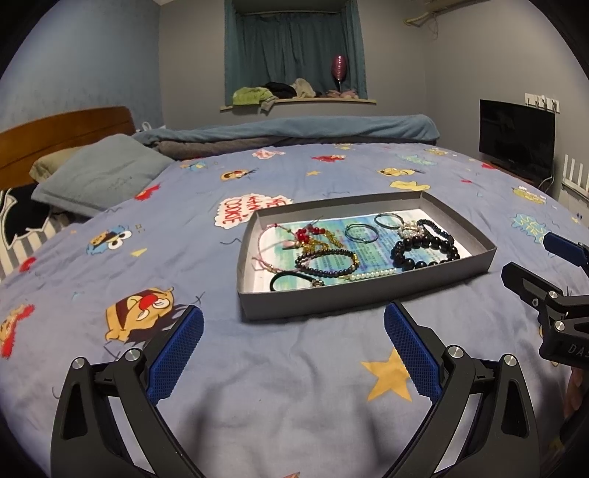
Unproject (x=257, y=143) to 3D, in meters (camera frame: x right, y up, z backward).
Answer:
(-0.192, 0.514, -1.081)

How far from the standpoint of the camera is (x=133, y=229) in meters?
0.383

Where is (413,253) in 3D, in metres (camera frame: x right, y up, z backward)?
(0.151, -0.013, -0.261)

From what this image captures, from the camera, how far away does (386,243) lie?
11.19 inches

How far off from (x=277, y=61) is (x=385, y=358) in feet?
10.022

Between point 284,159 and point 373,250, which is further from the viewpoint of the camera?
point 284,159

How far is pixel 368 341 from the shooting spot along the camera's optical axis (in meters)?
0.165

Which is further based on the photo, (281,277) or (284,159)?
(284,159)

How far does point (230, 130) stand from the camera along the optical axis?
108.2cm

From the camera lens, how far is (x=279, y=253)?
0.293 meters

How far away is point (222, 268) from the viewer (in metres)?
0.272

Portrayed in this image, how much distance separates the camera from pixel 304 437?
10.6 centimetres

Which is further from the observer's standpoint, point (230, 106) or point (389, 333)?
point (230, 106)

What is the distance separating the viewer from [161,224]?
0.396 meters

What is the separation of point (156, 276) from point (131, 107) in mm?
1899

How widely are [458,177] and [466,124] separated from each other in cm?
158.7

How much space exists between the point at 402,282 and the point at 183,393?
20.6 centimetres
